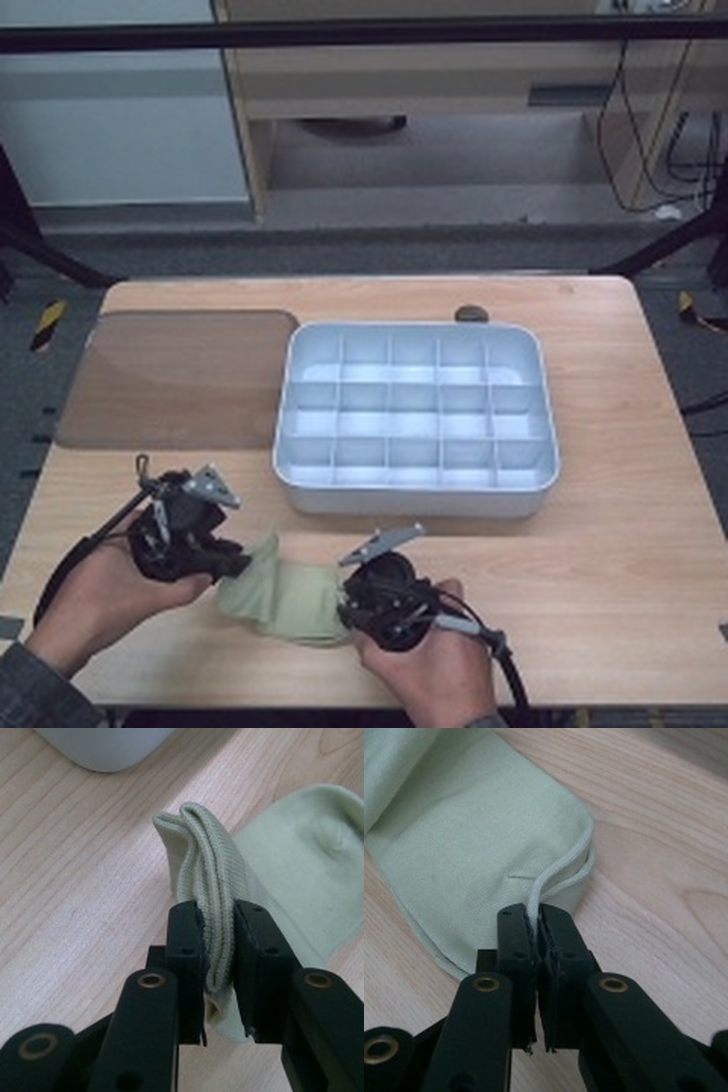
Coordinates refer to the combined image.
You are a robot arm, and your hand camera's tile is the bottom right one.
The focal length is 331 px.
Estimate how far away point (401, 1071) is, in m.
0.05
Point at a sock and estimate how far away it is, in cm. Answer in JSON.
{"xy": [471, 857], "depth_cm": 12.5}
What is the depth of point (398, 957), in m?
0.13
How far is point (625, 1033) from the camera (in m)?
0.05
